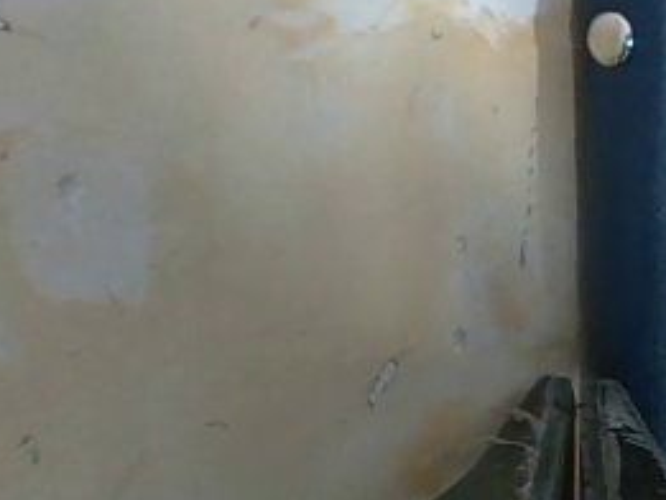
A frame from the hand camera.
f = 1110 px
(1) Camera distance of the spot at pixel (463,70)?
Solution: 12.9 cm
(2) Compute the norm of the vector from the spot at pixel (223,202) to the spot at pixel (506,3).
Solution: 4.5 cm
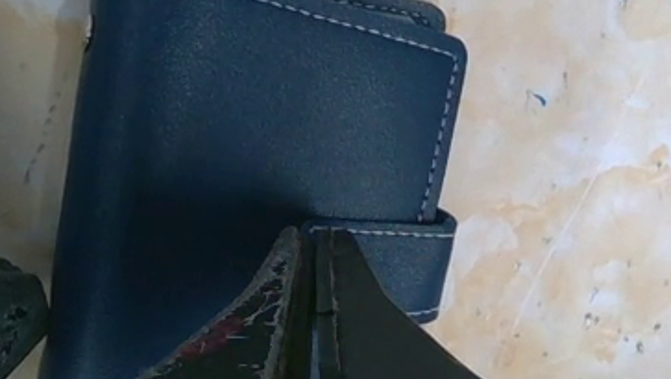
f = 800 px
(3) Camera distance of the spot at pixel (622,143)?
Solution: 20.3 cm
(4) Compute the norm of the vector from the spot at pixel (132,365) to the spot at pixel (622,143).
Solution: 13.0 cm
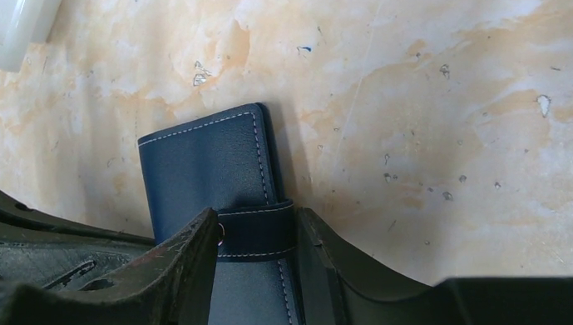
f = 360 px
(5) Camera distance of the spot at pixel (127,117)?
Solution: 20.4 cm
(6) Compute the norm of the vector from the spot at pixel (186,75) to the spot at pixel (13,227).
Solution: 11.0 cm
